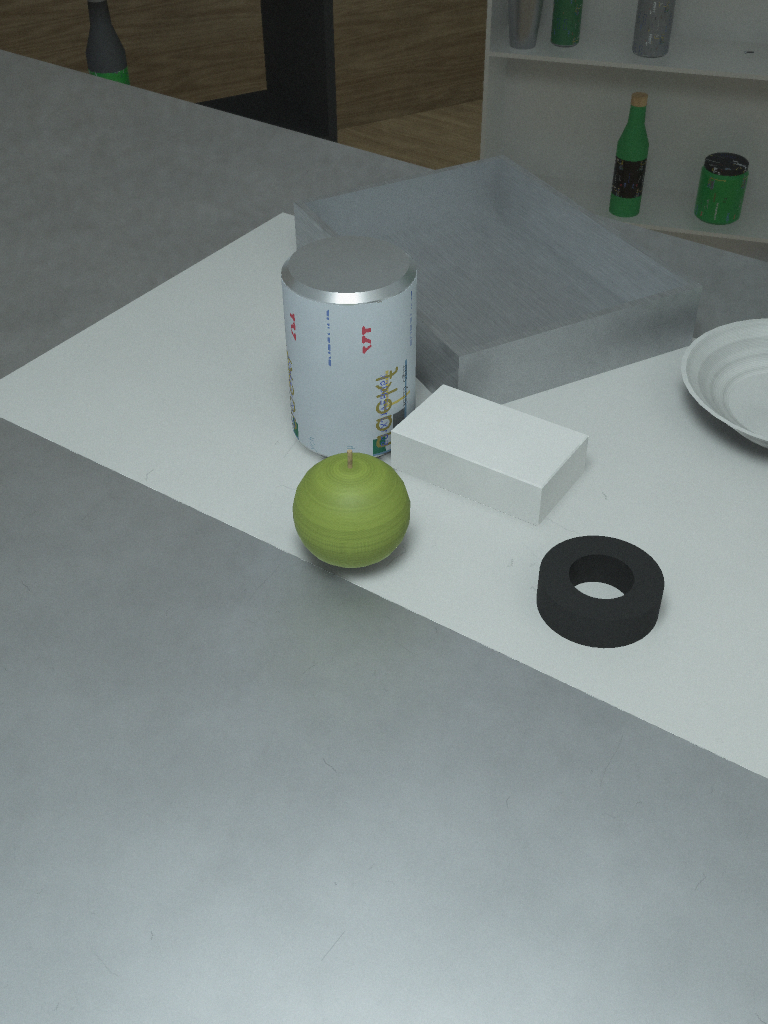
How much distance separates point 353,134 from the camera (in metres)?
3.378

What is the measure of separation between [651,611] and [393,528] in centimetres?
13.1

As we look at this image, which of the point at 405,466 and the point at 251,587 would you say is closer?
the point at 251,587

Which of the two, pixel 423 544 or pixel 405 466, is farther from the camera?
pixel 405 466

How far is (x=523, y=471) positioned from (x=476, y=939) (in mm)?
258

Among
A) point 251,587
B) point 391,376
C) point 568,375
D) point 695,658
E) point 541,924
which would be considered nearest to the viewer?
point 541,924

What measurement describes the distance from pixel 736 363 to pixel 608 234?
0.456 ft

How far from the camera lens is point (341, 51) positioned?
326.9 cm

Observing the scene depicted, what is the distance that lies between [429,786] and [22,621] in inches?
8.77

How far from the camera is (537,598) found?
563 millimetres

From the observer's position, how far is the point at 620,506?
2.049 feet

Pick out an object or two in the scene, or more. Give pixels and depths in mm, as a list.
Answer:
- box (489, 453): 617 mm

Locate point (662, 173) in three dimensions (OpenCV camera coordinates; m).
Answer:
(0.572, -0.695, 2.317)

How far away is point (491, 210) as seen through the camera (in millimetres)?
906

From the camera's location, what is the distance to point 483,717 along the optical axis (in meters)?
0.511

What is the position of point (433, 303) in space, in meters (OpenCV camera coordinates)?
(0.035, -0.146, 0.792)

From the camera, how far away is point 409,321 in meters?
0.616

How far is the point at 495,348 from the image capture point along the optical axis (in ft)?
2.203
